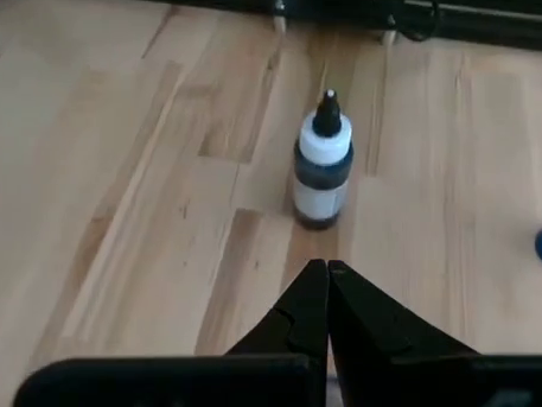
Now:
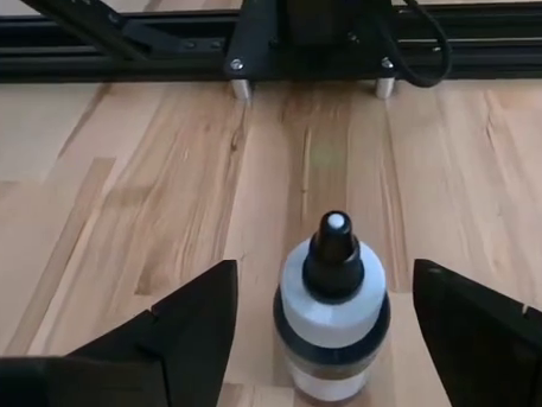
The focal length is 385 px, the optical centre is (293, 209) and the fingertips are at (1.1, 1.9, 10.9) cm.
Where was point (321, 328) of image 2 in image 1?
[319, 150]
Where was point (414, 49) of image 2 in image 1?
[414, 10]
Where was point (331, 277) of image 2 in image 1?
[325, 119]
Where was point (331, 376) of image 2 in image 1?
[320, 186]
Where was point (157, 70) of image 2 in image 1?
out of view
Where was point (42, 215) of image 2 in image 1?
[133, 97]
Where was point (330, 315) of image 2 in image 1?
[324, 144]
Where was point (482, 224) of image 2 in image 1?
[433, 141]
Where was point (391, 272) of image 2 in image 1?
[366, 164]
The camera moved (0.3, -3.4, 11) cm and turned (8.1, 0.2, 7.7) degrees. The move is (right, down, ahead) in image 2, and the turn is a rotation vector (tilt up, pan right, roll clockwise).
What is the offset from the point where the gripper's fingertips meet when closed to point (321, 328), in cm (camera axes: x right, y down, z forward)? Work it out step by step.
Same point in image 1: (319, 150)
Lens distortion: small
With the camera's turn undone = (319, 150) rotated by (-8.1, -0.2, -7.7) degrees = (313, 202)
Parallax in y = 202 - 328 = -126 px
Pixels from centre = 202 - 209 = -7 px
Depth = (focal length * move down - pixels from centre * move ahead) / parallax = (385 * (-3.4) - (-7) * 11) / (-126) = (-1309 - (-77)) / (-126) = -1232 / (-126) = 9.8 cm
Right of the camera = (x - centre x) * depth / focal length = (321 - 293) * 9.8 / 385 = 0.7 cm
Down from the camera = (y - centre y) * depth / focal length = (328 - 209) * 9.8 / 385 = 3.0 cm
From the fingertips = (right, down, depth) - fingertips = (0.7, 3.0, 9.8) - (1.1, 1.9, 10.9) = (-0.4, 1.1, -1.1) cm
Between the fingers? yes
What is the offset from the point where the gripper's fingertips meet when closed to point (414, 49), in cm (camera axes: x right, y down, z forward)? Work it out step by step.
Same point in image 1: (414, 10)
Lens distortion: small
With the camera's turn undone = (414, 10) rotated by (-8.1, -0.2, -7.7) degrees = (383, 62)
Parallax in x = 383 - 414 = -31 px
Pixels from centre = 383 - 293 = 90 px
Depth = (focal length * move right - pixels from centre * move ahead) / parallax = (385 * 0.3 - 90 * 11) / (-31) = (115.5 - 990) / (-31) = -874.5 / (-31) = 28.2 cm
Right of the camera: about 9.0 cm
Down from the camera: about -11.8 cm
From the fingertips = (right, down, depth) - fingertips = (9.0, -11.8, 28.2) - (1.1, 1.9, 10.9) = (7.9, -13.7, 17.3) cm
Between the fingers? no
